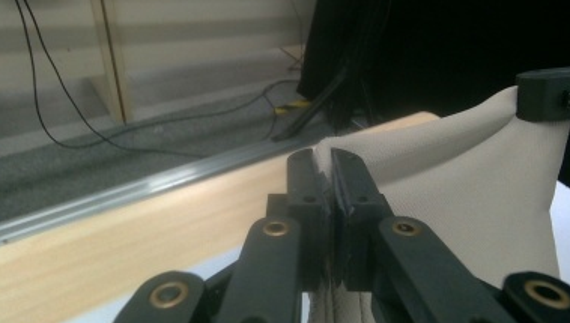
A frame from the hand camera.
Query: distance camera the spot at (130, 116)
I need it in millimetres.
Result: 1403 mm.
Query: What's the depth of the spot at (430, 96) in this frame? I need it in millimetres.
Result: Estimated at 1211 mm.
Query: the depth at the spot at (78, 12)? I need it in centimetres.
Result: The spot at (78, 12) sits about 105.2 cm away.
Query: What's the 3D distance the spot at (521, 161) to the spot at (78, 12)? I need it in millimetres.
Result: 1279 mm
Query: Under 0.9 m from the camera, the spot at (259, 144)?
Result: No.
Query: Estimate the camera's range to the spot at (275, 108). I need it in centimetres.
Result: The spot at (275, 108) sits about 168.9 cm away.
